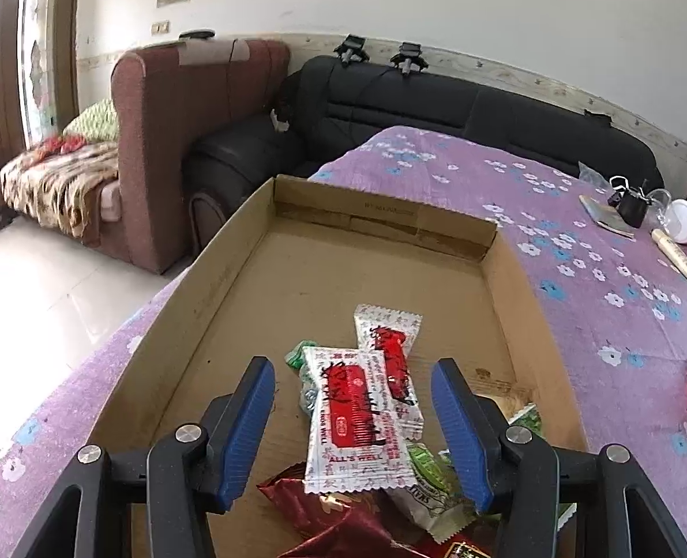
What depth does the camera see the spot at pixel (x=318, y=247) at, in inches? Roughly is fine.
11 in
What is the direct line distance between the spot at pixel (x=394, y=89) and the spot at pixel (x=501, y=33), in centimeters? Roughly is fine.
65 cm
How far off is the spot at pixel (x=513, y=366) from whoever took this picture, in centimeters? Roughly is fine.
21 cm
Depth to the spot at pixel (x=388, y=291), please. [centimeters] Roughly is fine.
25 cm
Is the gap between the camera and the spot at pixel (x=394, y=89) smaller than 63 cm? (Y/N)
N
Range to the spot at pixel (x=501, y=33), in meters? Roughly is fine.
1.26 m
